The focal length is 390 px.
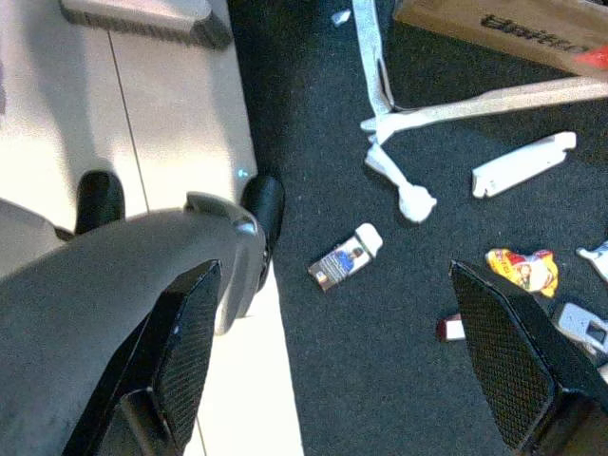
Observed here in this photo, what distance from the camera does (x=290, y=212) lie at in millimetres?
619

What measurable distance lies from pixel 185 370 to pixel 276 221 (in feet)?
1.72

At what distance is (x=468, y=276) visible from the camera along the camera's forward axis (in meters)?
0.10

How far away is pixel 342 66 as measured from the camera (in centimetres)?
57.6

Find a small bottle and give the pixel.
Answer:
(344, 256)

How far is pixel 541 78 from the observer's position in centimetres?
57.9

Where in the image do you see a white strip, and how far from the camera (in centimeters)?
(494,100), 58.6 centimeters

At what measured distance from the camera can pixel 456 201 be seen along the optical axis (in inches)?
24.29

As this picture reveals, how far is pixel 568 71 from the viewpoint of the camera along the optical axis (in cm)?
57.1

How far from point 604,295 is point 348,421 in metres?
0.50

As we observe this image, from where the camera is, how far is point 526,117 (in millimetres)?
594

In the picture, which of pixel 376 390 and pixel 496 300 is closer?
pixel 496 300

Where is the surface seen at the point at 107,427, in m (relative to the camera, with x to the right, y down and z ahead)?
(-0.033, 0.034, 0.064)

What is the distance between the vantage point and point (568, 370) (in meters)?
0.07

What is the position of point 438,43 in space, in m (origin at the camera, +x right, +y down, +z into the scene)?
(0.199, -0.267, 0.567)

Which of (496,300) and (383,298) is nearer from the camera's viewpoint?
(496,300)

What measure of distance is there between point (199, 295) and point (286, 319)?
0.58m

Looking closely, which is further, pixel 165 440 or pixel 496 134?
pixel 496 134

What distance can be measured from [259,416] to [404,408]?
261 mm
